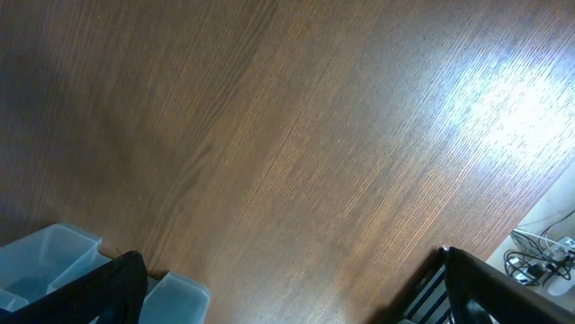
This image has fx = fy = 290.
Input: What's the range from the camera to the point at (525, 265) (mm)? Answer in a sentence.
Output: Measured from the camera, the point at (525, 265) is 1235 mm away.
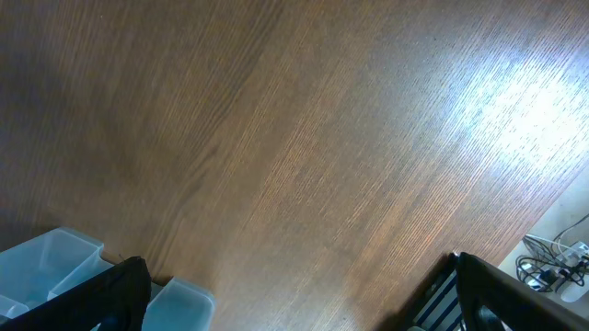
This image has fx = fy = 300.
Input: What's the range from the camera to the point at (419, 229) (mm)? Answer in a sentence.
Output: Measured from the camera, the point at (419, 229) is 364 mm away.
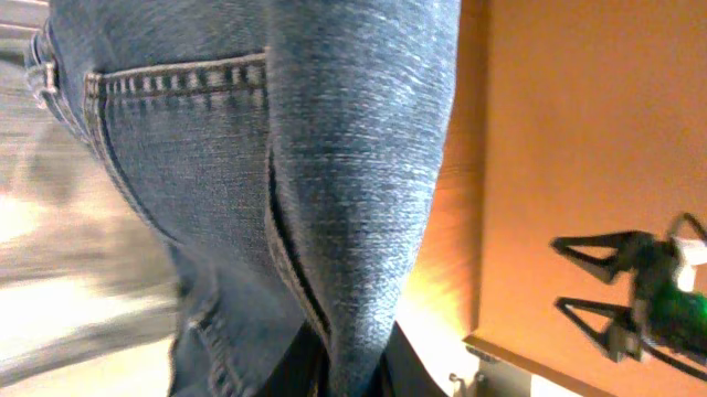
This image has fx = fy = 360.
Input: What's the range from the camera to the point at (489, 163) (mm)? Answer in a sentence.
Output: Measured from the camera, the point at (489, 163) is 809 mm away.
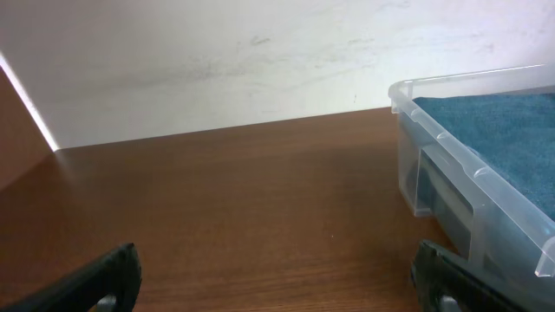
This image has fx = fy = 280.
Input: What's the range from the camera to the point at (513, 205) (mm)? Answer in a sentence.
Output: Measured from the camera, the point at (513, 205) is 152 mm away.
